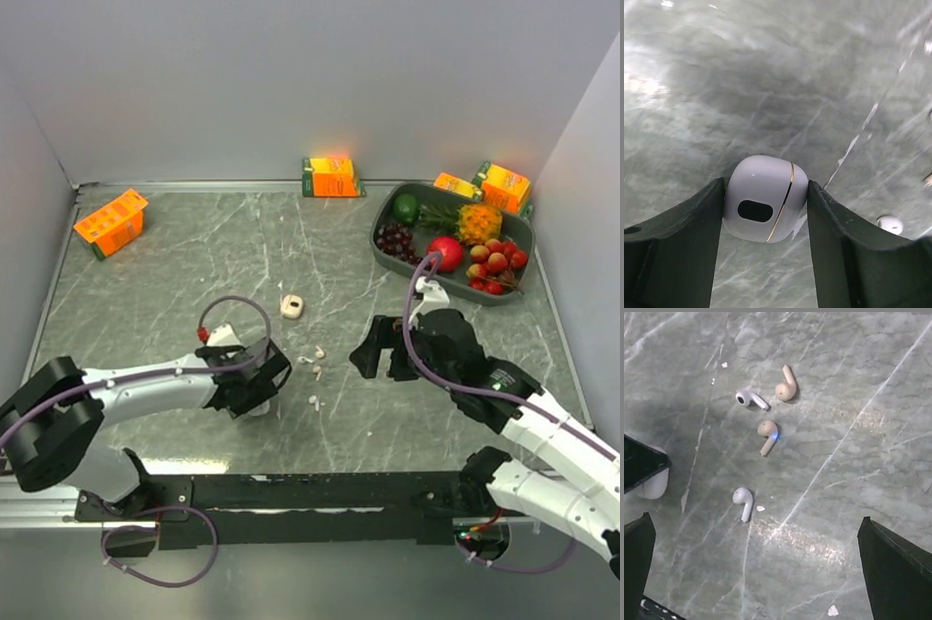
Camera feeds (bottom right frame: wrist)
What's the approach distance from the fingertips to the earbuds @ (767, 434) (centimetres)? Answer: 15.4 centimetres from the fingertips.
